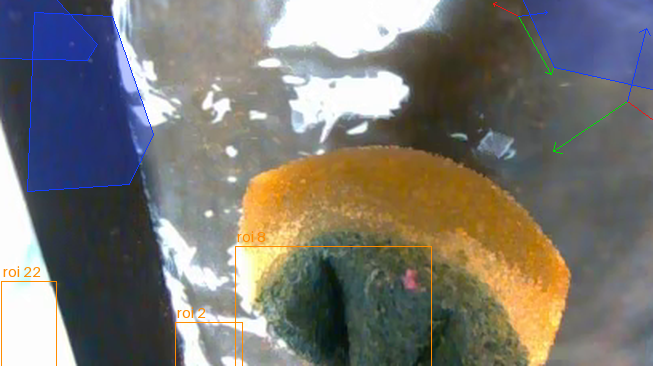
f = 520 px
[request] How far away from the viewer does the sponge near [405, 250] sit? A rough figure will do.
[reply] About 73 millimeters.
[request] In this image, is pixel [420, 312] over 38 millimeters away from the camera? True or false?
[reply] True.
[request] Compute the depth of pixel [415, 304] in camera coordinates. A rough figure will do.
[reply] About 73 millimeters.
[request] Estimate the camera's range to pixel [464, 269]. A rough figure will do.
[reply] About 73 millimeters.
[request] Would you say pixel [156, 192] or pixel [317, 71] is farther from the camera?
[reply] Pixel [156, 192].
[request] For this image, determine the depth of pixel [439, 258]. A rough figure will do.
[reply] About 73 millimeters.
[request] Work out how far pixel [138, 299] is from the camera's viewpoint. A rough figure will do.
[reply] About 169 millimeters.
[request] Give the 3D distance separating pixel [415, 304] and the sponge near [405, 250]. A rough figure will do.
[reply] About 8 millimeters.
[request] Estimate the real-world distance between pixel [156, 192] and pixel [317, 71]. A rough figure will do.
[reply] About 65 millimeters.
